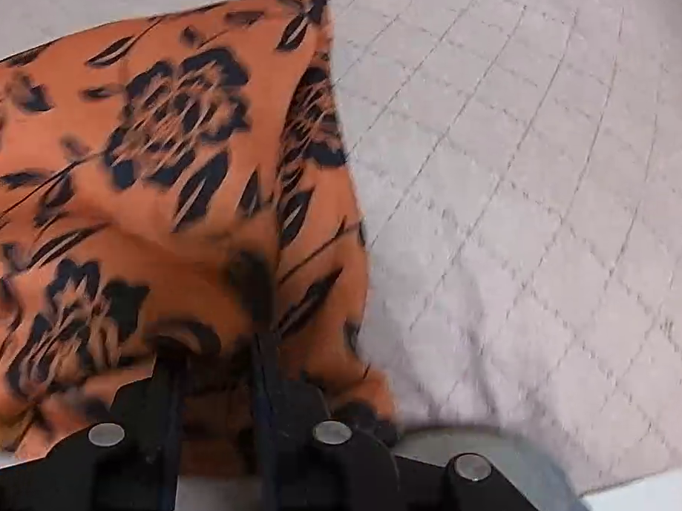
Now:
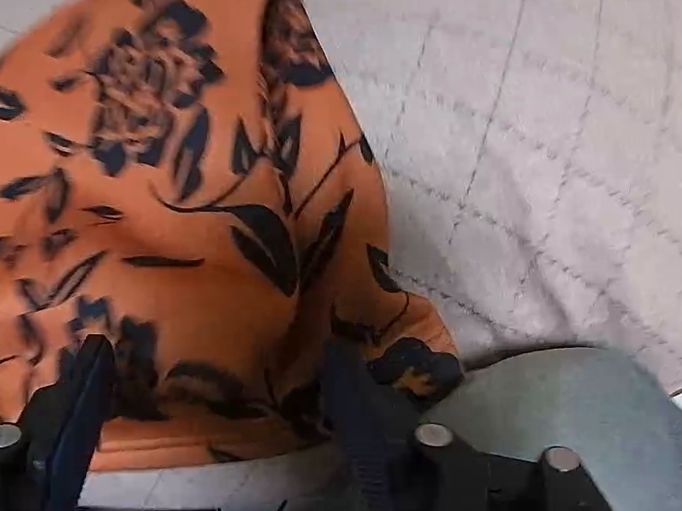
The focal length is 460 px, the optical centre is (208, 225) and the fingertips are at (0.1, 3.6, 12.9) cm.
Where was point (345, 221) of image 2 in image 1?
[328, 293]
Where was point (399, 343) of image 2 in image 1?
[353, 403]
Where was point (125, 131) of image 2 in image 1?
[143, 153]
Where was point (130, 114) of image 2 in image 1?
[153, 139]
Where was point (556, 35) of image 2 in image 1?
[545, 172]
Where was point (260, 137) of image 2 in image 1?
[269, 191]
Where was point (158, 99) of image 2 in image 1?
[183, 132]
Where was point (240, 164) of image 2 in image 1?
[246, 208]
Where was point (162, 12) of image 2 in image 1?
[208, 56]
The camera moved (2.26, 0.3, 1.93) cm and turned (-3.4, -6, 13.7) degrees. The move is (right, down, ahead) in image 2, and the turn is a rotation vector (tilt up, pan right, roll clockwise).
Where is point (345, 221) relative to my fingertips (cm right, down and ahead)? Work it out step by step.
Match in image 1: (328, 293)
Lens distortion: small
Corrected for the turn = (328, 293) rotated by (3.4, 6, -13.7) degrees = (390, 230)
Disparity in x = 390 - 345 = 45 px
Pixels from centre = 390 - 208 = 182 px
Depth = (focal length * move right - pixels from centre * move ahead) / disparity = (460 * 2.26 - 182 * 1.93) / 45 = (1039.6 - 351.26) / 45 = 688.34 / 45 = 15.3 cm
Right of the camera = (x - centre x) * depth / focal length = (345 - 208) * 15.3 / 460 = 4.6 cm
Down from the camera = (y - centre y) * depth / focal length = (221 - 225) * 15.3 / 460 = -0.1 cm
From the fingertips = (right, down, depth) - fingertips = (4.6, -0.1, 15.3) - (0.1, 3.6, 12.9) = (4.5, -3.7, 2.4) cm
Would the fingertips close on that exact spot? no
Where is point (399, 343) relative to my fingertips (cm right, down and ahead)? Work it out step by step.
Match in image 1: (353, 403)
Lens distortion: noticeable, but triangulation still works here
Corrected for the turn = (353, 403) rotated by (3.4, 6, -13.7) degrees = (441, 334)
Disparity in x = 441 - 399 = 42 px
Pixels from centre = 441 - 208 = 233 px
Depth = (focal length * move right - pixels from centre * move ahead) / disparity = (460 * 2.26 - 233 * 1.93) / 42 = (1039.6 - 449.69) / 42 = 589.91 / 42 = 14.0 cm
Right of the camera ≈ 6.3 cm
Down from the camera ≈ 3.9 cm
From the fingertips = (right, down, depth) - fingertips = (6.3, 3.9, 14.0) - (0.1, 3.6, 12.9) = (6.2, 0.3, 1.1) cm
Would the fingertips close on that exact spot? no
